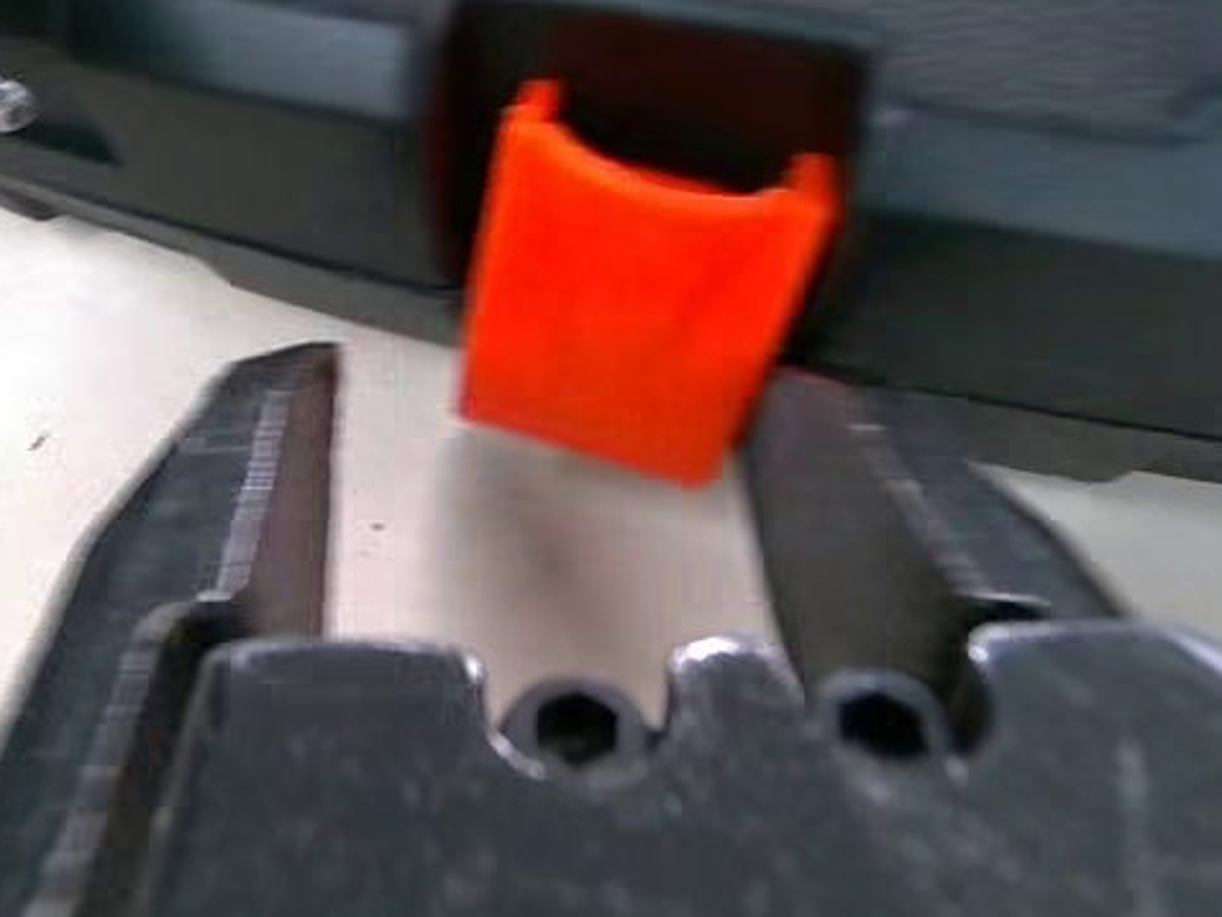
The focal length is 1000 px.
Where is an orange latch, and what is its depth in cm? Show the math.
Location: (634, 306)
Edges: (477, 245), (786, 328)
Size in pixels = √((786 - 477)² + (328 - 245)²) = 320 px
Real size ≈ 2.9 cm
Depth = focal length × real size / size in pixels = 1000 × 2.9 / 320 = 9.1 cm
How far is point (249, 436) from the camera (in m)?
0.084
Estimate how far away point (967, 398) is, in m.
0.095
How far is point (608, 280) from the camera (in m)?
0.090
